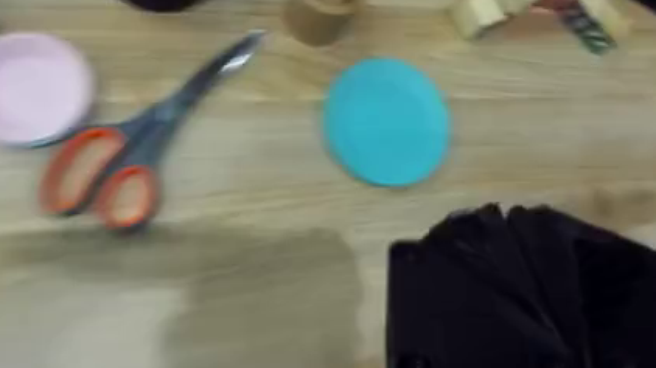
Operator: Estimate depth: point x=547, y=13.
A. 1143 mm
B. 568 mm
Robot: B. 568 mm
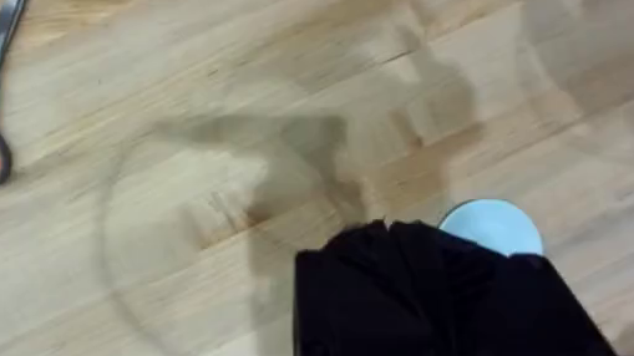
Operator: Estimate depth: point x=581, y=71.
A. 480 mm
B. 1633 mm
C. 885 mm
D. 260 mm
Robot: A. 480 mm
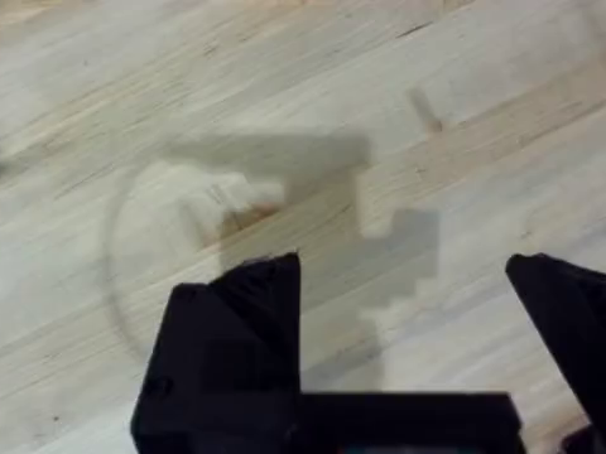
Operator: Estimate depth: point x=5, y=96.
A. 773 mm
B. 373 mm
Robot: B. 373 mm
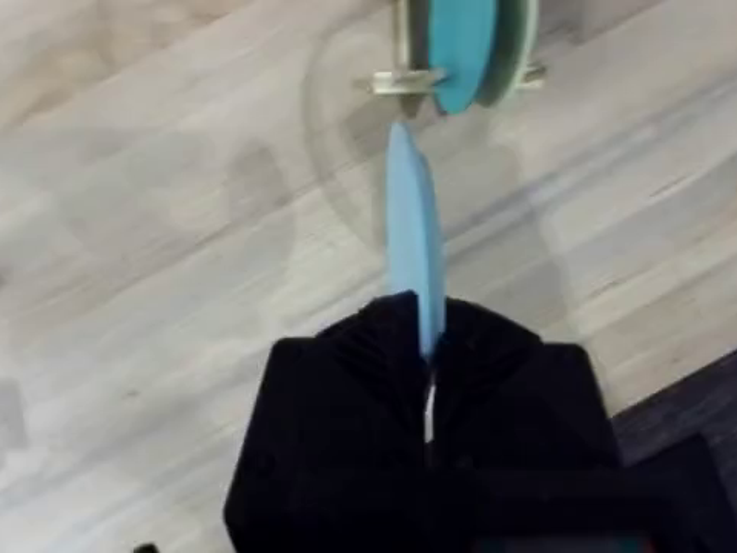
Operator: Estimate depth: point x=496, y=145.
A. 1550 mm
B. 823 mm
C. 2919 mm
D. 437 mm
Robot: D. 437 mm
